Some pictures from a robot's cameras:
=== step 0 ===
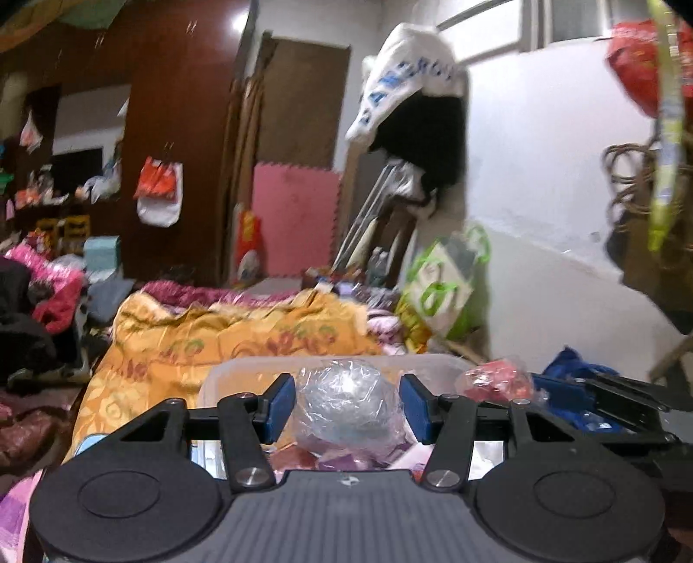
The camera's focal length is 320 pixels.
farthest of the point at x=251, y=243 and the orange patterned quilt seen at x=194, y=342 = the point at x=251, y=243
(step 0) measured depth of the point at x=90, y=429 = 538 mm
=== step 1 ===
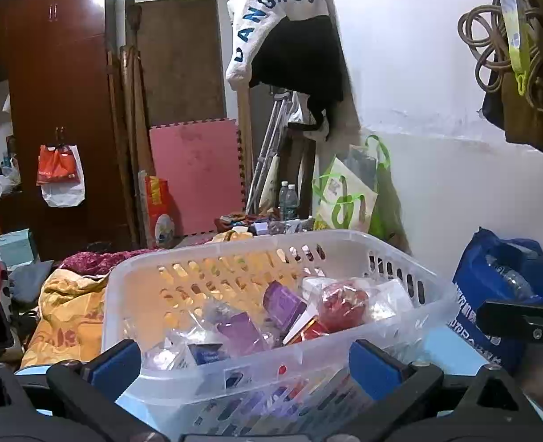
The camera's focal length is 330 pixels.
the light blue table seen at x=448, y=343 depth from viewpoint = 369 mm
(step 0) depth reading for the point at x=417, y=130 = 1055 mm
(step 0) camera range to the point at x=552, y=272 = 761 mm
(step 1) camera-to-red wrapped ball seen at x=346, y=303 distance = 245 mm
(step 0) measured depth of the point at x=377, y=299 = 1413 mm
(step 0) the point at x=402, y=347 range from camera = 1076 mm
